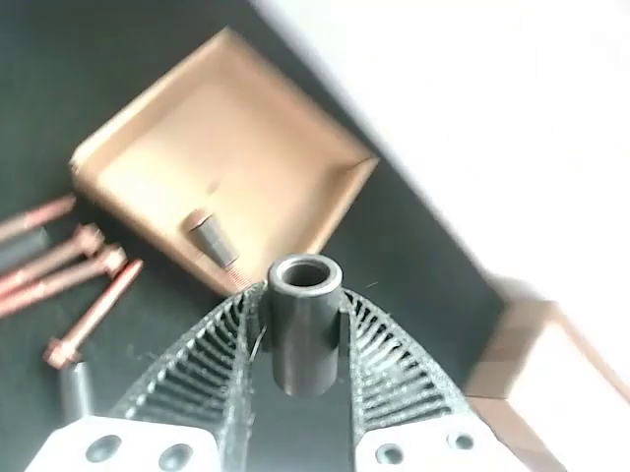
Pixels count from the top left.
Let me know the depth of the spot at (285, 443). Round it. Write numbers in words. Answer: thirteen inches
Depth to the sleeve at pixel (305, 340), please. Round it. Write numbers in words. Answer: five inches
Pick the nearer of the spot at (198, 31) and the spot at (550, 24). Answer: the spot at (550, 24)
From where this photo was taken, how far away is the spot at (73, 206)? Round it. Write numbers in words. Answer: twelve inches
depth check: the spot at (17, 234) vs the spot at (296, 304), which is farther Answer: the spot at (17, 234)
